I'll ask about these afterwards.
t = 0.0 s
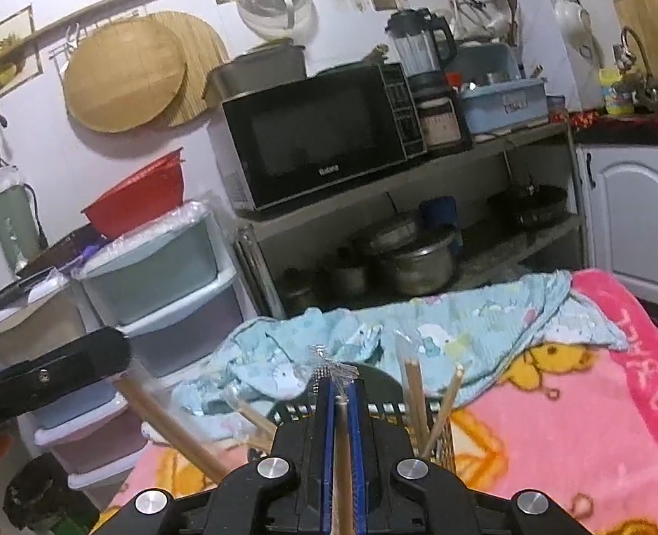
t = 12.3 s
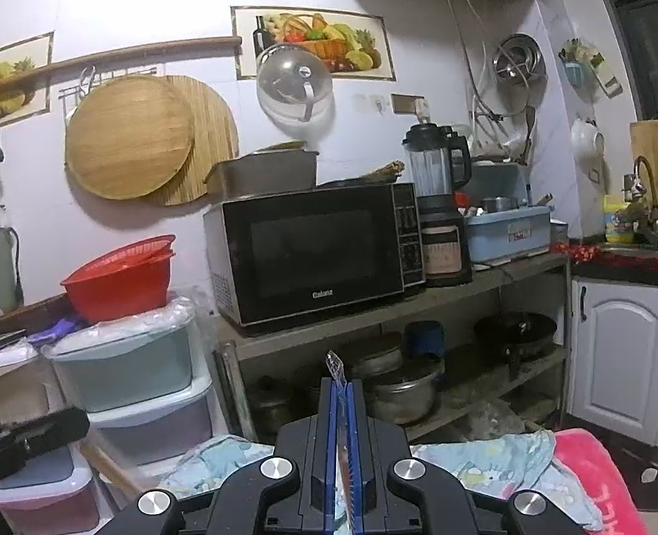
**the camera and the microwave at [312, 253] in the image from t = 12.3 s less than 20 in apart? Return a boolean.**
False

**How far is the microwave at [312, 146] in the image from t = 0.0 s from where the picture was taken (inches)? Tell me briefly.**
Approximately 33.3 in.

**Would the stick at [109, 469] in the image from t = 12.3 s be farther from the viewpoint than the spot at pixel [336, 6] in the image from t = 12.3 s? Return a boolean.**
False

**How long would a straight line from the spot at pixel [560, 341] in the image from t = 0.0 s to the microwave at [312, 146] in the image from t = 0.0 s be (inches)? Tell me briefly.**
Roughly 25.2 in.

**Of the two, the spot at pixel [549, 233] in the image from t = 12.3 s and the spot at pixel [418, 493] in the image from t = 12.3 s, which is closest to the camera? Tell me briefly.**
The spot at pixel [418, 493] in the image from t = 12.3 s is nearer the lens.

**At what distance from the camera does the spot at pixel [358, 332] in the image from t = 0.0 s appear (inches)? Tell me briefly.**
I'd say 23.1 in.

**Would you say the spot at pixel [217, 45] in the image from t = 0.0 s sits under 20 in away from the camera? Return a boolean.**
False

